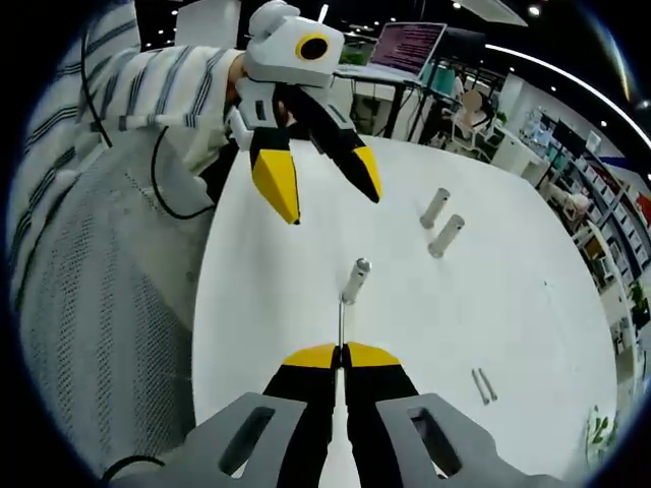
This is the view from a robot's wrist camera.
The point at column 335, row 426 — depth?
About 13.7 cm.
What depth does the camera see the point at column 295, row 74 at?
About 13.5 cm.
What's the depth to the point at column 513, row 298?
About 25.0 cm.
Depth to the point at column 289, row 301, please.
About 20.6 cm.
